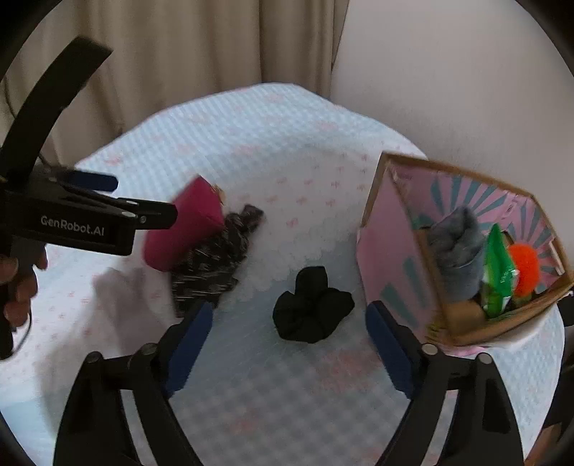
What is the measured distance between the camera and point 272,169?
0.975 feet

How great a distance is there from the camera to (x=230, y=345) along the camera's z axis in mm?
164

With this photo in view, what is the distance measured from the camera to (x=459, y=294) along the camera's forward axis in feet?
0.479

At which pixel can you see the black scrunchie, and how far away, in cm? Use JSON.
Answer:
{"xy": [310, 310], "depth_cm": 15.5}

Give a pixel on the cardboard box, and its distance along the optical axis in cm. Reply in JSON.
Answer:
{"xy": [390, 258], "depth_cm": 14.9}

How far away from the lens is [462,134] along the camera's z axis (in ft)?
1.151

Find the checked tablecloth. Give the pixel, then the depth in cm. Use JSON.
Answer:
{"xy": [250, 143], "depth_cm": 33.6}

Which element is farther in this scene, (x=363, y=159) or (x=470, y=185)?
(x=363, y=159)

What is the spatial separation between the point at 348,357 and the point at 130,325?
20.0cm

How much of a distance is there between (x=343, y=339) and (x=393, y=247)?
0.085 m

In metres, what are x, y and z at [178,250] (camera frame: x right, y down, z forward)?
(-0.099, 0.007, 0.185)

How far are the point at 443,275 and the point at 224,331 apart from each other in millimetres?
190

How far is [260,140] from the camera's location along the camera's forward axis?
13.45 inches

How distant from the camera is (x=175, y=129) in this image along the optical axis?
0.344m

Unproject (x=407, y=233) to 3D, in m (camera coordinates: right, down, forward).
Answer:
(0.077, -0.006, 0.127)

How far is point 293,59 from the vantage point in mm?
561

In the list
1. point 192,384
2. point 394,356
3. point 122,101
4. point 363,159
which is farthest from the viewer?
point 122,101

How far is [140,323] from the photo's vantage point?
6.45 inches

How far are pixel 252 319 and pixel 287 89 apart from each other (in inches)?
20.94

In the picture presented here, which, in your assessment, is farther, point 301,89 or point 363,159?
point 301,89
